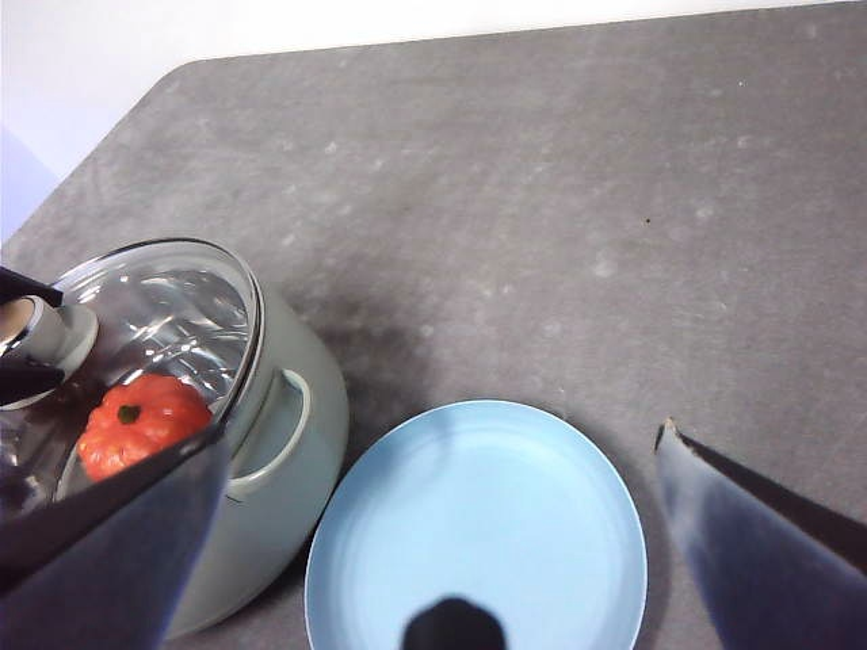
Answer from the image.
Query: How much space is there between your fingertips and the pumpkin near (142, 424)? Roughly is fine.
Result: 31 cm
